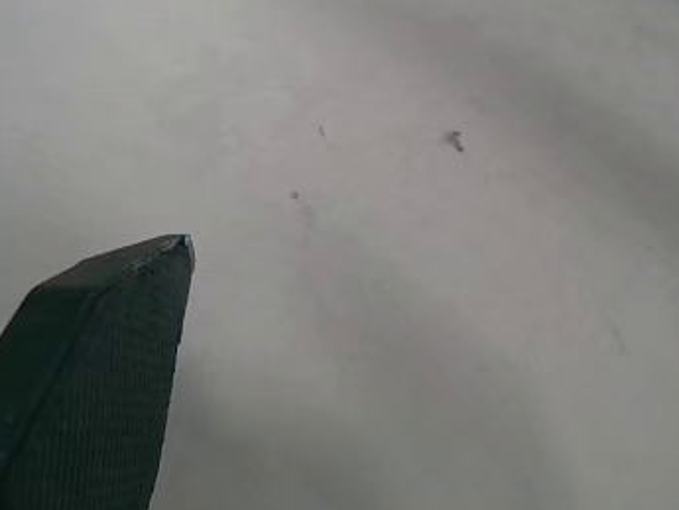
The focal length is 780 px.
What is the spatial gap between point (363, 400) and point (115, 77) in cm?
11.9

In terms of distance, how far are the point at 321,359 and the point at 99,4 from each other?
139 millimetres

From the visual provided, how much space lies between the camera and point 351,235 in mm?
196

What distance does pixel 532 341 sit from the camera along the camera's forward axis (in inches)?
7.19

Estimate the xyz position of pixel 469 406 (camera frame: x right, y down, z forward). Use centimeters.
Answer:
(2.8, 3.3, 17.0)

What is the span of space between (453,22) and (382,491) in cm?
16.1

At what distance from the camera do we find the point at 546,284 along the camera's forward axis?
0.194m

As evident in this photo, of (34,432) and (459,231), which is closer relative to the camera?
(34,432)

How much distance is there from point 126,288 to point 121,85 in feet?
0.496

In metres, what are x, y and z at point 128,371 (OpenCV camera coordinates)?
(-0.022, 0.012, 0.082)

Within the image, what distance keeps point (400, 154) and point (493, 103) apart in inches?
1.54

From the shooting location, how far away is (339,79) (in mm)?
231

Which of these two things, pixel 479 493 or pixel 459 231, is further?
pixel 459 231

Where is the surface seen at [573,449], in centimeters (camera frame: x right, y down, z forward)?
(5.0, 4.2, 16.5)

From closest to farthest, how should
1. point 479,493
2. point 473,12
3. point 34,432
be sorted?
point 34,432 → point 479,493 → point 473,12

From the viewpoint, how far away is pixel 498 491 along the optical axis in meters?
0.158

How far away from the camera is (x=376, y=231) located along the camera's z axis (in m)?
0.198

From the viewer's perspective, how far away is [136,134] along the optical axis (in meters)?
0.209

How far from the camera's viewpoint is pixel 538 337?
7.21 inches

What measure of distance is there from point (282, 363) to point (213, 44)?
111mm

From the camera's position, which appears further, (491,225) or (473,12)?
(473,12)

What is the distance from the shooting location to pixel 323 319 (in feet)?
0.589

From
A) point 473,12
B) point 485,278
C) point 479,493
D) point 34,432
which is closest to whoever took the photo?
point 34,432
